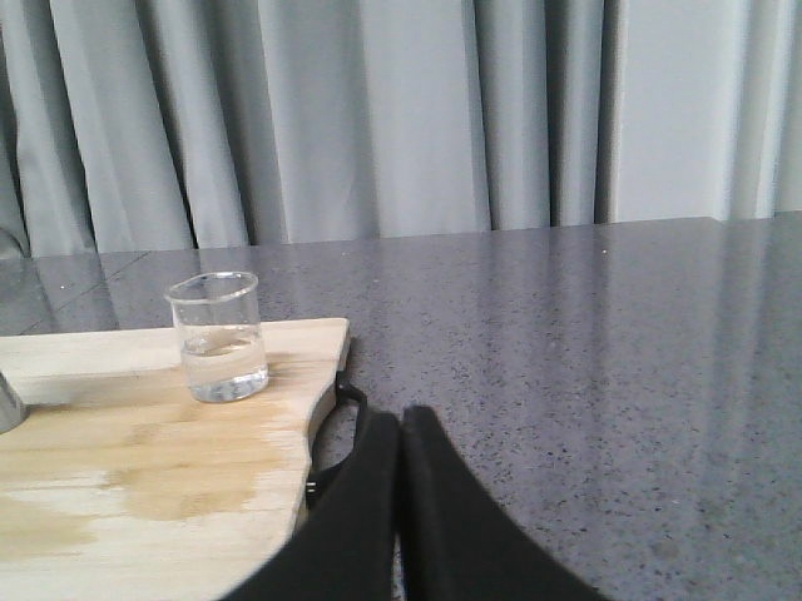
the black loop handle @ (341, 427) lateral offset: left 33 mm
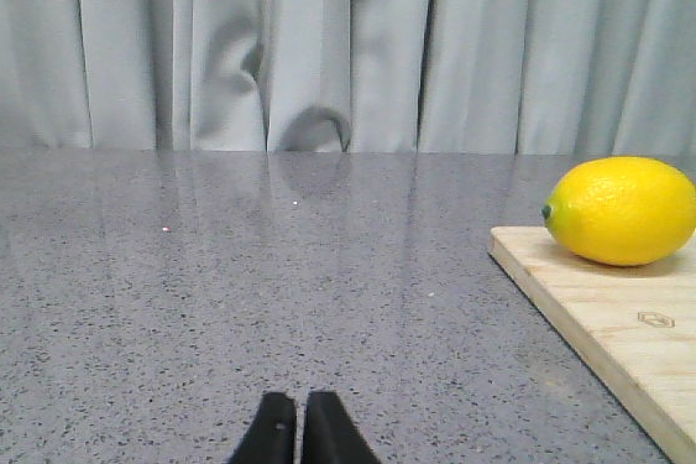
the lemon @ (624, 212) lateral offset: right 182 mm
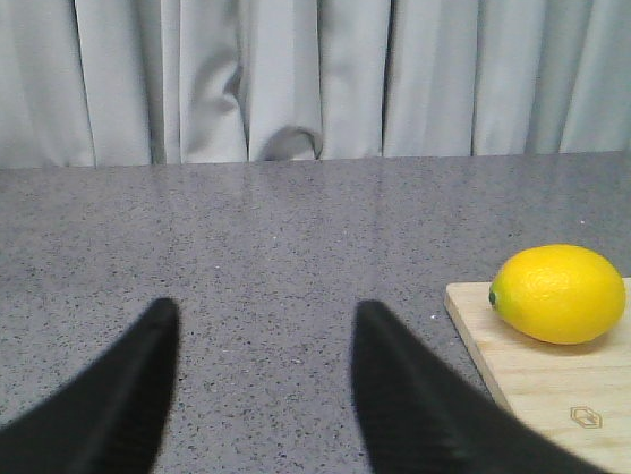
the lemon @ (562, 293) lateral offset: right 191 mm
